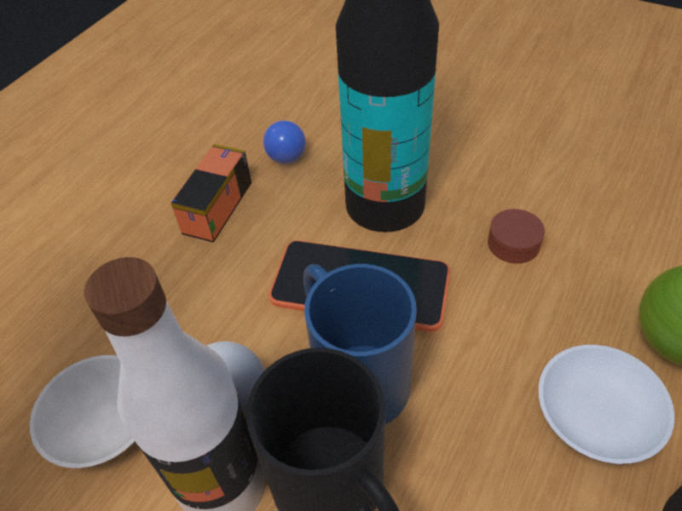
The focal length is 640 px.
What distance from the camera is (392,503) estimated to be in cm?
34.7

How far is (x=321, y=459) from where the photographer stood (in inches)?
17.82

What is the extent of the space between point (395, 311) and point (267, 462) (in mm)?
150

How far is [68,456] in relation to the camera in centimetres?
45.4

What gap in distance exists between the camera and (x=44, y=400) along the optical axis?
1.551 ft

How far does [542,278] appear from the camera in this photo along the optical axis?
0.549 metres

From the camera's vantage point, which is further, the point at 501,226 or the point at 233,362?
the point at 501,226

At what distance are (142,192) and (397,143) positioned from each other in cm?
27.5

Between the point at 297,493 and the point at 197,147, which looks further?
the point at 197,147

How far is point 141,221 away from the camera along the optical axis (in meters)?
0.615

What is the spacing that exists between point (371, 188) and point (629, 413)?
265 mm

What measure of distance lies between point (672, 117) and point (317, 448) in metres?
0.509

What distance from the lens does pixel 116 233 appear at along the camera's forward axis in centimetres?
60.5

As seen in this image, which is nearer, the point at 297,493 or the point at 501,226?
the point at 297,493

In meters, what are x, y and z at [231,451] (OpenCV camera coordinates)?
(-0.062, 0.111, 0.363)

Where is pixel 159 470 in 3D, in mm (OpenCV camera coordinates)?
(-101, 120, 360)

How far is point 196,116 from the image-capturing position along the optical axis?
0.714m
